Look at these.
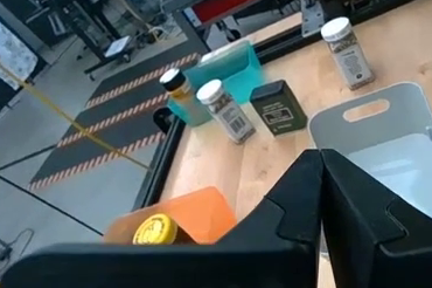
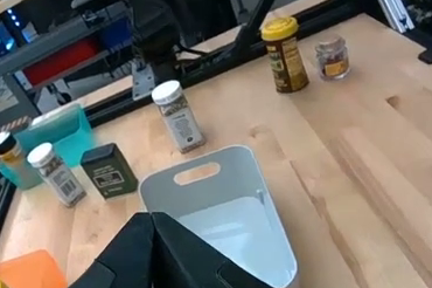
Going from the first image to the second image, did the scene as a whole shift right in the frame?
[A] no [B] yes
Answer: A
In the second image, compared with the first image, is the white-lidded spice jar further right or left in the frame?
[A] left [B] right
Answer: A
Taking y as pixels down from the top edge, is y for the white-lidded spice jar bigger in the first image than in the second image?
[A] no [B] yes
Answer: A
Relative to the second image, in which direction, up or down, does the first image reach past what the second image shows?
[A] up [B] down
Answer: B
